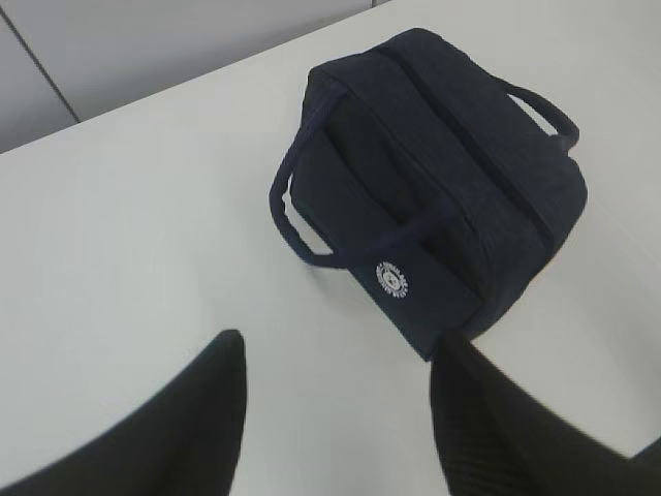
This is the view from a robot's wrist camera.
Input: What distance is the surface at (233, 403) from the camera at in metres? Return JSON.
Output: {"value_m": 0.104}
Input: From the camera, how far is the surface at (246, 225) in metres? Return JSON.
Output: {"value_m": 0.451}
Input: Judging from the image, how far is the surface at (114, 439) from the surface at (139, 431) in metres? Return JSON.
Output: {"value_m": 0.004}
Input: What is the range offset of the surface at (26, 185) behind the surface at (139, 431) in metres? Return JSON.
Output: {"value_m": 0.388}
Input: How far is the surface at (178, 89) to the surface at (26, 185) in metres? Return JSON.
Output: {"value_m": 0.170}
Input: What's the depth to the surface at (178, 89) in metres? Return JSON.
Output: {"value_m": 0.527}
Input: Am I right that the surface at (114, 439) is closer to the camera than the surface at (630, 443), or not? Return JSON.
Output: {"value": true}
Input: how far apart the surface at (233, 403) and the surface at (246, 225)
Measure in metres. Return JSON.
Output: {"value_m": 0.354}
